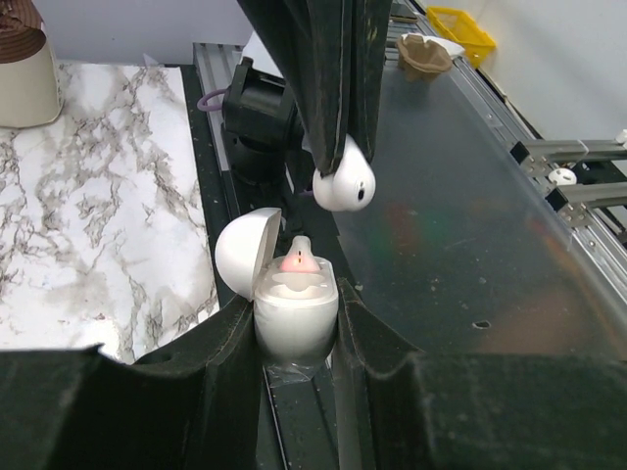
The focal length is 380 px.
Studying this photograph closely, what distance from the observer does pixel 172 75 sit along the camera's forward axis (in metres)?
0.590

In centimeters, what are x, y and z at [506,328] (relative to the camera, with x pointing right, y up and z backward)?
(22.8, -10.7, -45.7)

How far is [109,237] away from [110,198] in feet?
0.182

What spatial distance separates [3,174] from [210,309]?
11.02 inches

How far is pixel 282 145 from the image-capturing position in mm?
400

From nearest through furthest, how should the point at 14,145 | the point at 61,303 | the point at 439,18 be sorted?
the point at 61,303 → the point at 14,145 → the point at 439,18

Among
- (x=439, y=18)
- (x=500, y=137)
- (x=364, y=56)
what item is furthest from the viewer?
(x=439, y=18)

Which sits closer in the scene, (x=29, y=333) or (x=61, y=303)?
(x=29, y=333)

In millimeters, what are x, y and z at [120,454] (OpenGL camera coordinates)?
(-20, -22, -39)

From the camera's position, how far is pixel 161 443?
0.157 feet

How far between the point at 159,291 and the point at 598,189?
0.702m

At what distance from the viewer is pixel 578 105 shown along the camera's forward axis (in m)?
2.006

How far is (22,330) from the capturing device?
332 millimetres

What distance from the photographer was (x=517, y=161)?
2.206 ft

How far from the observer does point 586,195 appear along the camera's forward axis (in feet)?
2.055

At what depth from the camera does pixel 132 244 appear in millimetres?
406

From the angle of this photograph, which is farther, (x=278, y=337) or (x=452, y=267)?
(x=452, y=267)

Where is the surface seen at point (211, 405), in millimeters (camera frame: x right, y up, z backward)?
(-18, -28, -64)

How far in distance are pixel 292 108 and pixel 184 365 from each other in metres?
0.349

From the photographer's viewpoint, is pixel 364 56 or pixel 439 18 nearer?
pixel 364 56

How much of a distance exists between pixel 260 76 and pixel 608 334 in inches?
20.86

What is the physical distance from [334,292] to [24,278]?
376 mm

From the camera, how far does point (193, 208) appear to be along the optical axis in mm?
453
